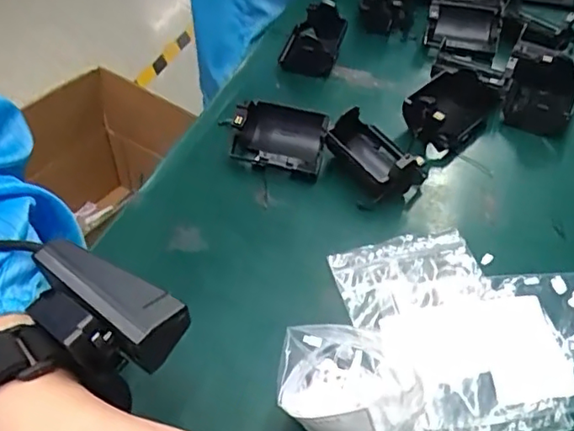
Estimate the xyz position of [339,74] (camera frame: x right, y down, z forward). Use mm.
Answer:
(50, -135, 557)

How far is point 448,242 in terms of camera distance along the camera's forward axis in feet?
1.33

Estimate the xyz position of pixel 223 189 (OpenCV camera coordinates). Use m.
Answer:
(-0.048, -0.019, 0.439)

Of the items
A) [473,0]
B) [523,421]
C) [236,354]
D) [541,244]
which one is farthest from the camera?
[473,0]

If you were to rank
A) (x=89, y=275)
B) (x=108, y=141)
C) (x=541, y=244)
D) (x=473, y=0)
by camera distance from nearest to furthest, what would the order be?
(x=89, y=275)
(x=541, y=244)
(x=473, y=0)
(x=108, y=141)

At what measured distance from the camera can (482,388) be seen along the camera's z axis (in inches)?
13.14

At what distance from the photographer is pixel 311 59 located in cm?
54.7

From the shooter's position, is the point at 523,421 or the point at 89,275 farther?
the point at 523,421

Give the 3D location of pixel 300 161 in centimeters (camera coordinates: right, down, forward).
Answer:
(1.0, -4.2, 45.4)

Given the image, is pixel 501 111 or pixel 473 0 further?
pixel 473 0

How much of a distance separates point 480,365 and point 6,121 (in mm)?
324

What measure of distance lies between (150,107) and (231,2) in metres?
0.42

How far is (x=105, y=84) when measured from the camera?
1.26 m

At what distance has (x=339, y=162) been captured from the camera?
0.45 metres

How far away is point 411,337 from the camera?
14.03 inches

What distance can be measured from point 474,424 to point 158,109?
40.50 inches

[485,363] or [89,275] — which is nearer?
[89,275]

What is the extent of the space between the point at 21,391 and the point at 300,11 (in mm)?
728

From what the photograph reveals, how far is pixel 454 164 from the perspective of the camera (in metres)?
0.47

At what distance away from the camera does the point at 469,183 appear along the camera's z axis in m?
0.46

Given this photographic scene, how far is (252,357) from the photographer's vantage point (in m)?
0.36

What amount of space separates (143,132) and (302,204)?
0.94 m

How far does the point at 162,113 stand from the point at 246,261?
2.904ft
